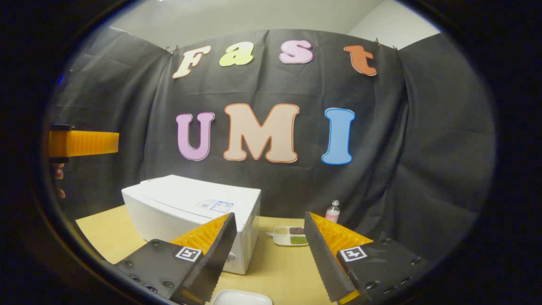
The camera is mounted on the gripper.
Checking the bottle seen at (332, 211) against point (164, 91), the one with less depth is the bottle seen at (332, 211).
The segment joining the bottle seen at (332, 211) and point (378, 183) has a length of 36.4 cm.
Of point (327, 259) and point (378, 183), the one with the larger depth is point (378, 183).
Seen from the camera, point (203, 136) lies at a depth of 77.9 cm.
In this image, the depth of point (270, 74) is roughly 72.7 cm.
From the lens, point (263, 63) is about 72.4 cm away.
